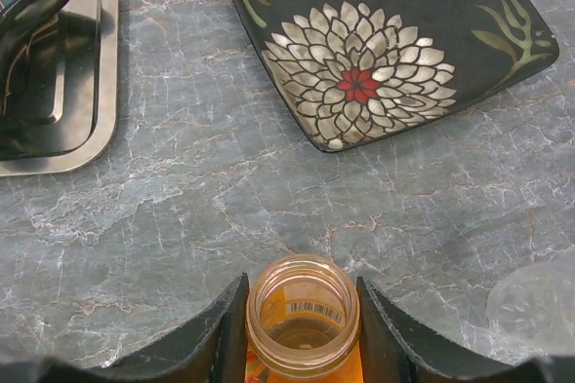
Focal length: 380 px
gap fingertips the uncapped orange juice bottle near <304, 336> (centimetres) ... 1.8
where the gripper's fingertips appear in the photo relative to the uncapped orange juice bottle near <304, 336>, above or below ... above
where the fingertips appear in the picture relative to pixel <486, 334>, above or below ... above
